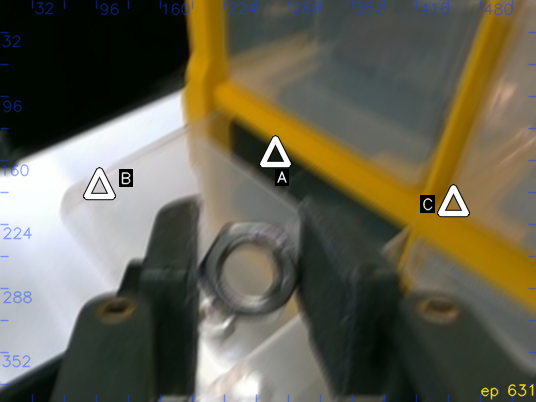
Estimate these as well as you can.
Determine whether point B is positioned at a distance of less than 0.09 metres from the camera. no
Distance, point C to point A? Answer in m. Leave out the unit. 0.139
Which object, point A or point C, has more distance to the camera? point A
